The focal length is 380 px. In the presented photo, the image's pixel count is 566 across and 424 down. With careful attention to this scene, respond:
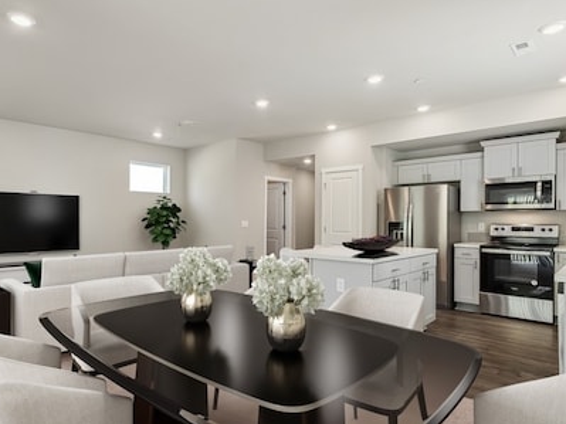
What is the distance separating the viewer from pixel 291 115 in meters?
5.55

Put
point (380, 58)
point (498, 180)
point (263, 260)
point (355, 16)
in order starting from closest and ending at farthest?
point (263, 260) < point (355, 16) < point (380, 58) < point (498, 180)

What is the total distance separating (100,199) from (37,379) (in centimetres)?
578

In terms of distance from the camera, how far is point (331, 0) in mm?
2703

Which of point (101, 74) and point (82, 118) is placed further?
point (82, 118)

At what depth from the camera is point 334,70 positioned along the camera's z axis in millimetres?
3927

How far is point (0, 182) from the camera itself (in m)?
5.34

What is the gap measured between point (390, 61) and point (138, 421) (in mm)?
3576

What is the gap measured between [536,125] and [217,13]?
4139 millimetres

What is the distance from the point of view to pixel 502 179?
532 cm

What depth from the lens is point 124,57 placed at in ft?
11.4

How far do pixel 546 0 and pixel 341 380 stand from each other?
3012 mm

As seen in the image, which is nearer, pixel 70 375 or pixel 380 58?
pixel 70 375

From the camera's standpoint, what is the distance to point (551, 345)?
3.96 meters

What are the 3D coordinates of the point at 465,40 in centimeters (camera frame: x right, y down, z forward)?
(150, -142, 338)

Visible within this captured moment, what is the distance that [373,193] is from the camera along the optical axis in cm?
608

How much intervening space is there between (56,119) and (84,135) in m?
0.80

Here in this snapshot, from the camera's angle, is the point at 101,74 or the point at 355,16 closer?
the point at 355,16

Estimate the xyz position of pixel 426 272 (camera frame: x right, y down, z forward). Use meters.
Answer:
(1.56, 0.68, 4.37)

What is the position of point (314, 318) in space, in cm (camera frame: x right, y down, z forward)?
(14, 51, 184)

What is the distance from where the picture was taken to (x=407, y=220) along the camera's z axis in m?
5.77

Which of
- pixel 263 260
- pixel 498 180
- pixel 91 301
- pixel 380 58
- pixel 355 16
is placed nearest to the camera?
pixel 263 260

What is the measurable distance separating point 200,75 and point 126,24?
1131 mm
